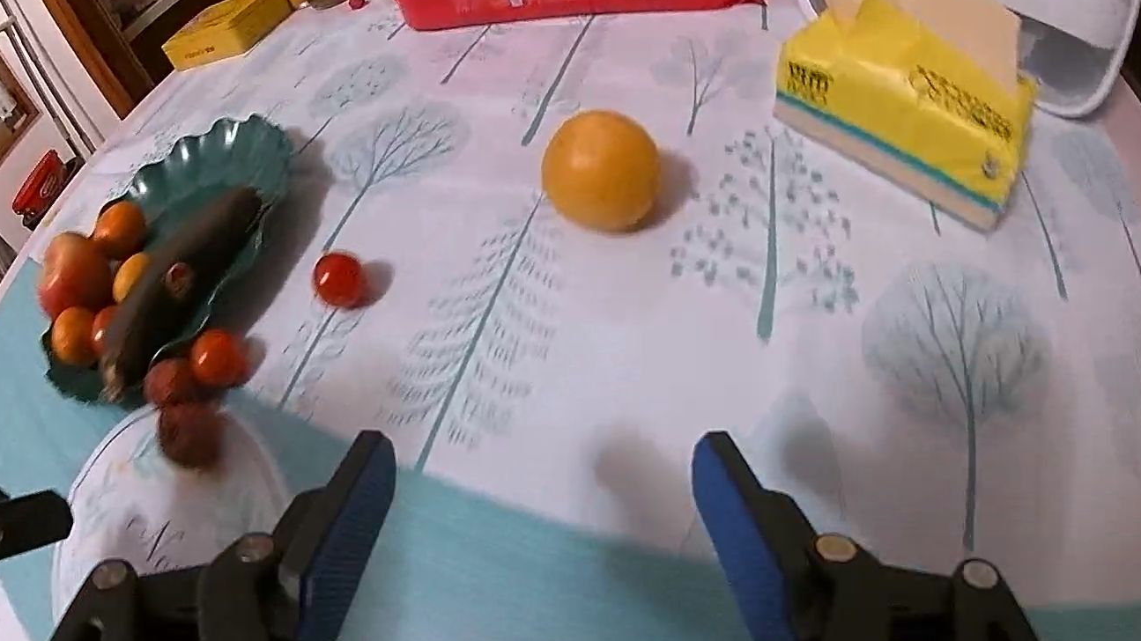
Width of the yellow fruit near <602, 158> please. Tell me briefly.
I'd say 5.0 cm.
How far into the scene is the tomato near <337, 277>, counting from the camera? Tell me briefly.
Close to 23.6 cm.
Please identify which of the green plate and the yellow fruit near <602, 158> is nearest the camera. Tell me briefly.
the yellow fruit
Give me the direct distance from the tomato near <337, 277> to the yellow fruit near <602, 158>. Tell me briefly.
roughly 13.0 cm
